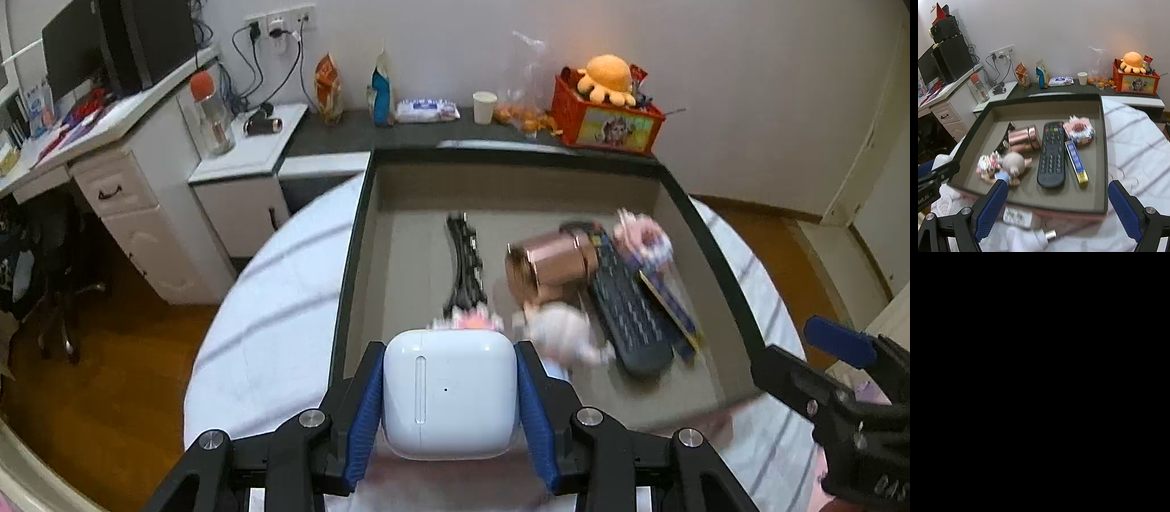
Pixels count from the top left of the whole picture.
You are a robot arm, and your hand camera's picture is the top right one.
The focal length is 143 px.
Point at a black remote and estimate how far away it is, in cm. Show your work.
Position in the image: (1051, 154)
Opposite edges: (1040, 154), (1066, 155)
Size in pixels = sqrt((1066 - 1040)**2 + (155 - 154)**2) = 26 px
Physical size ~ 4.5 cm
Distance from the camera = focal length * physical size / size in pixels = 143 * 4.5 / 26 = 24.8 cm
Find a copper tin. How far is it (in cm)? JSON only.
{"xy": [1025, 137], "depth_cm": 24.7}
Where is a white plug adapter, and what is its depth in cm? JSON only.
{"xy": [1025, 242], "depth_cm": 14.2}
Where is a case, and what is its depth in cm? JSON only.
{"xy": [941, 160], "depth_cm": 15.5}
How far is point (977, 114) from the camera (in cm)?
105.3
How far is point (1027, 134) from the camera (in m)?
0.247
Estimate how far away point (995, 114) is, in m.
0.354
